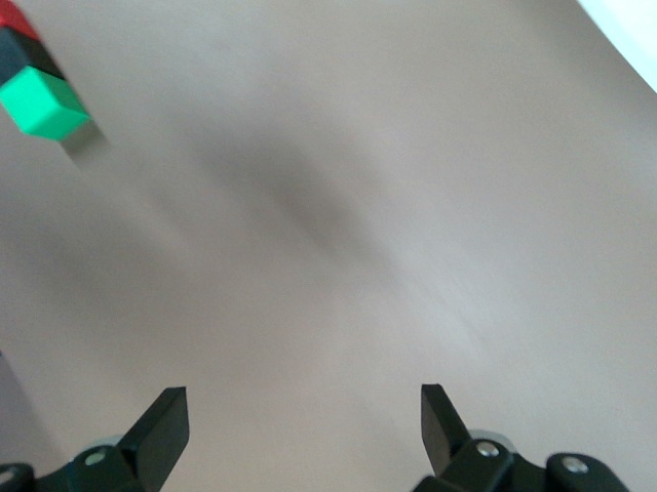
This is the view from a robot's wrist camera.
Q1. From where this photo was taken, how far away is the point at (415, 66)? Report lengths in centimeters. Number only.
A1. 29.8

Q2. How much distance separates the camera from the point at (244, 439)? Report lengths in centimeters. Number only.
A2. 34.5

Q3. Report the point-to-point distance between the point at (44, 255) and the point at (261, 245). Report lengths in centimeters. Number only.
A3. 19.2

Q4. The point at (241, 304) closer than 20 cm to the lens?
A4. No.

Q5. the point at (44, 255) vs the point at (643, 186), which is further away
A5. point at (44, 255)

Q6. Depth estimate for the point at (63, 150), please. Report lengths in centimeters. Number only.
A6. 33.0

